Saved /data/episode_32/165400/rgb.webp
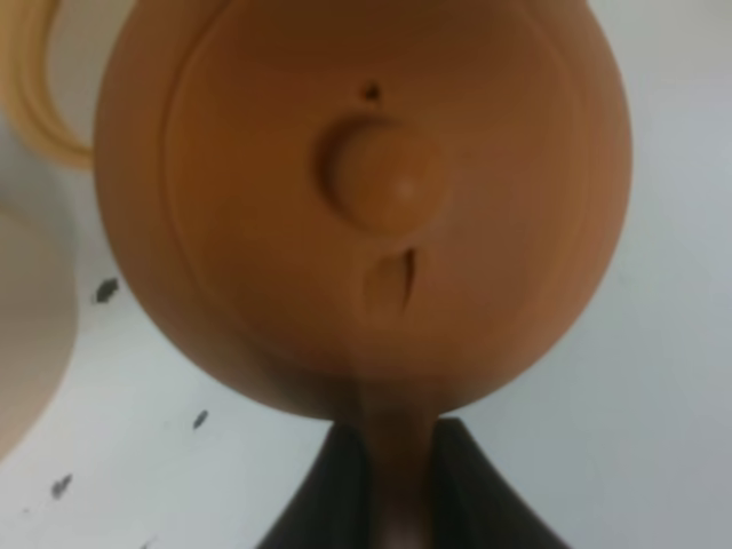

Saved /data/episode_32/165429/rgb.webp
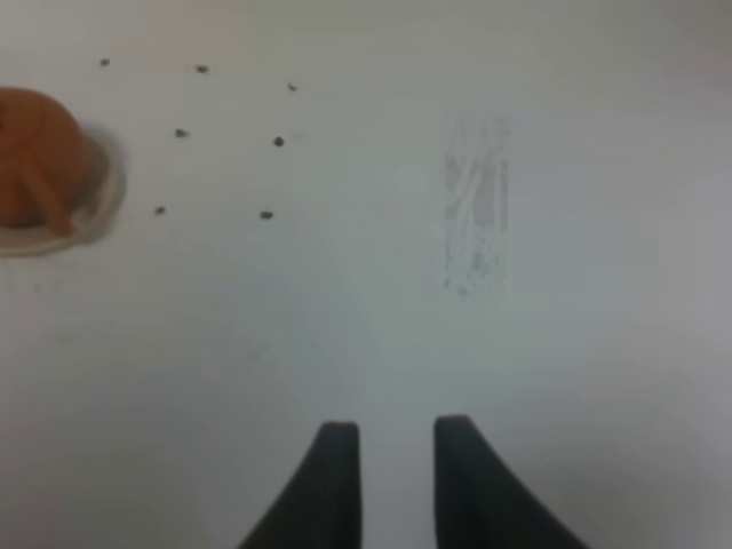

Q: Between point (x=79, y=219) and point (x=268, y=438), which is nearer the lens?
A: Point (x=268, y=438).
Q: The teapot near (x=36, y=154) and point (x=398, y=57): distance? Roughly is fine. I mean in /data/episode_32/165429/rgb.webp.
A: 274 mm.
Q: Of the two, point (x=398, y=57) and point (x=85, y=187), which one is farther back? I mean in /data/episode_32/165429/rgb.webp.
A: Point (x=398, y=57).
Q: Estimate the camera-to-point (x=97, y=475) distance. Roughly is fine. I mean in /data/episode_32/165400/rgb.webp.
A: 278 mm.
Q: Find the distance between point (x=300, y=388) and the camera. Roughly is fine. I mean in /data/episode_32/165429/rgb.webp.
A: 382 mm.
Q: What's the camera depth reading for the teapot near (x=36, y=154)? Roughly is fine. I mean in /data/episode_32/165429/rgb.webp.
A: 409 mm.
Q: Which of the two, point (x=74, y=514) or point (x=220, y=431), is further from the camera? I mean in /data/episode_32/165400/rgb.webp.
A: Point (x=220, y=431).
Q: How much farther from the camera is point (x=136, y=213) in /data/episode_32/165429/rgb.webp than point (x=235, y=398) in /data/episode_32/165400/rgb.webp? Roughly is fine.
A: 110 mm.
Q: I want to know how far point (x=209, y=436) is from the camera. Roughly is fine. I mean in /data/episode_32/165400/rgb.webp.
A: 337 mm.
